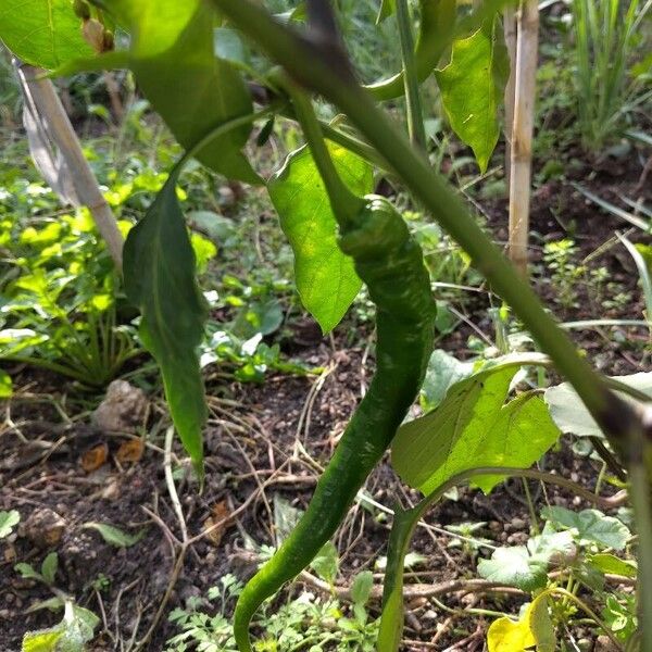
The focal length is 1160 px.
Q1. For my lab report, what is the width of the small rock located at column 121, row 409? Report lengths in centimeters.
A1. around 4 cm

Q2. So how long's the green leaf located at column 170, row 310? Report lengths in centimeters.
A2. around 11 cm

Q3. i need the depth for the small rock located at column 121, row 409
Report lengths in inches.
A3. around 30 in

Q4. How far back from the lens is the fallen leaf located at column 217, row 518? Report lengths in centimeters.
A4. around 70 cm

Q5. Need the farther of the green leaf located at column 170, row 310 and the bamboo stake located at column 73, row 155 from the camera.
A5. the bamboo stake

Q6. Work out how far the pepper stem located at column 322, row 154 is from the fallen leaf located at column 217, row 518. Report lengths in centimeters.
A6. around 35 cm

